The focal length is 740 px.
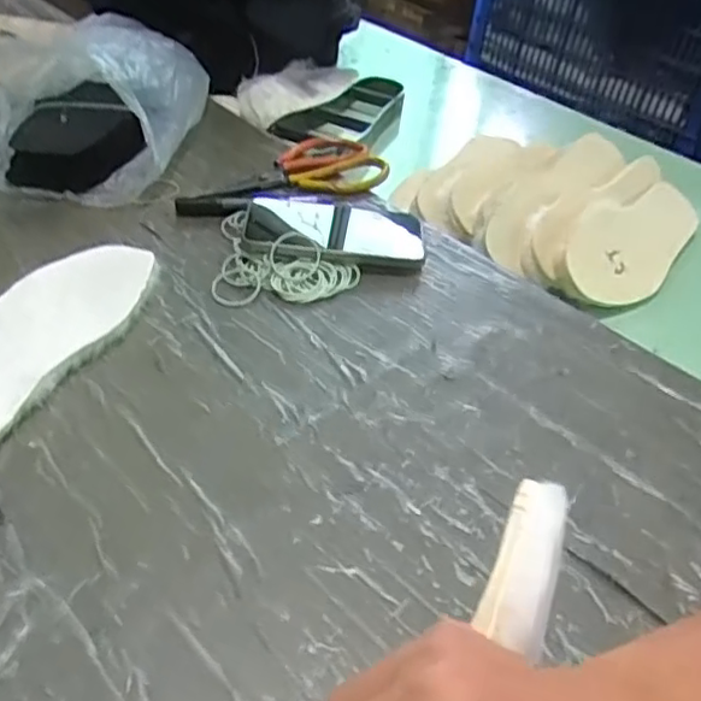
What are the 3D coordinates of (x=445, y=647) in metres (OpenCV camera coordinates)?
(0.033, 0.103, 0.257)

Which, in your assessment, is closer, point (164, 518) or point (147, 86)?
point (164, 518)

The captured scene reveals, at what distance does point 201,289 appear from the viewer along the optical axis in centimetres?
61.1

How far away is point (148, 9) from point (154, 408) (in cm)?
62.5

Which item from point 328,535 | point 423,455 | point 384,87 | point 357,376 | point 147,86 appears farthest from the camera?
point 384,87

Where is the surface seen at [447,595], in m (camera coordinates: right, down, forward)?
(0.054, 0.137, 0.415)

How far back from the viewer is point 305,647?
15.16 inches

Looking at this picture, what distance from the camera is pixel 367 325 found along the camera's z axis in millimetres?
593

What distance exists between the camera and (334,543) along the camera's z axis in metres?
0.435

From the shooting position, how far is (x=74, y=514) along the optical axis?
0.434 metres

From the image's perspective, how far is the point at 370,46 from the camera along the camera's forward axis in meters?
1.344

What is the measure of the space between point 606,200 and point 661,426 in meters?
0.308

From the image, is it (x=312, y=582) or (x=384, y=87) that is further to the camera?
(x=384, y=87)

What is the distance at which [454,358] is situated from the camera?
56.5 cm

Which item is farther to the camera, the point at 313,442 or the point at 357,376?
the point at 357,376

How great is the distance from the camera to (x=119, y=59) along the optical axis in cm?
71.0

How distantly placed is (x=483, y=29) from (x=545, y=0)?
0.281m

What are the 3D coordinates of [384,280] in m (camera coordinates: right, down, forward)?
(0.029, -0.059, 0.629)

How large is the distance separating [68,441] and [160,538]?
104 millimetres

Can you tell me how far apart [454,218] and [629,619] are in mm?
437

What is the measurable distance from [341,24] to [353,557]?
0.897 metres

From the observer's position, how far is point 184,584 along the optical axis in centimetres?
40.5

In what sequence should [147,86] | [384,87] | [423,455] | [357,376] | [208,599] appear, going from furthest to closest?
[384,87] > [147,86] > [357,376] > [423,455] > [208,599]
